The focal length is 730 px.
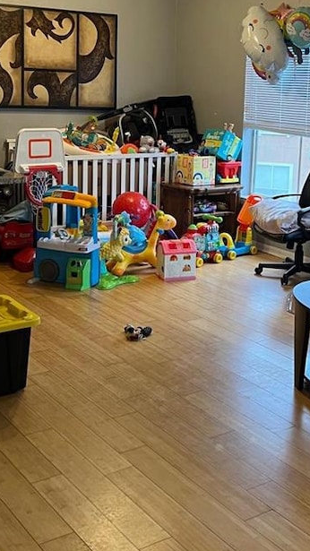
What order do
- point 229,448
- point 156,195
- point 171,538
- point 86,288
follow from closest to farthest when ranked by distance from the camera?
1. point 171,538
2. point 229,448
3. point 86,288
4. point 156,195

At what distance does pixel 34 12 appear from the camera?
651 centimetres

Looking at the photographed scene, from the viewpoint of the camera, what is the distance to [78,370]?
3900mm

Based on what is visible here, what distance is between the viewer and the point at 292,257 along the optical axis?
20.6 ft

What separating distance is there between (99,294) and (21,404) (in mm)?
1831

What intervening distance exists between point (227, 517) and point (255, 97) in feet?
15.2

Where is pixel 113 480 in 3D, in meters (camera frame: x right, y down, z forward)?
(-0.15, 0.76, 2.85)

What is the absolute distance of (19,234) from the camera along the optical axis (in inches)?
232

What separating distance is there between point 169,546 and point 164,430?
80cm

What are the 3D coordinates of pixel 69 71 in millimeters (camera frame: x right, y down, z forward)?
(-812, -1928, 6811)

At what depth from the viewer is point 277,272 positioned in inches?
233

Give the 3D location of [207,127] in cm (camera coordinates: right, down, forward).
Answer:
(52, -148, 725)

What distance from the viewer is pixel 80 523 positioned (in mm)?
2590

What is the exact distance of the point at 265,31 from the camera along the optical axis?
18.7 ft

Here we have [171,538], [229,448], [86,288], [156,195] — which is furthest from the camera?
[156,195]

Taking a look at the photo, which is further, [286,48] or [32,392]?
[286,48]

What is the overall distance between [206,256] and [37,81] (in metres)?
2.27

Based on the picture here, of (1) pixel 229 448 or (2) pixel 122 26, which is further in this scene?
(2) pixel 122 26

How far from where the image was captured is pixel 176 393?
362cm

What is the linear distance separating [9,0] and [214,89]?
2.09 m

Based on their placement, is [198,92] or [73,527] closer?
[73,527]

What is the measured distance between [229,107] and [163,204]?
1161 millimetres

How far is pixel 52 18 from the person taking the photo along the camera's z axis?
260 inches
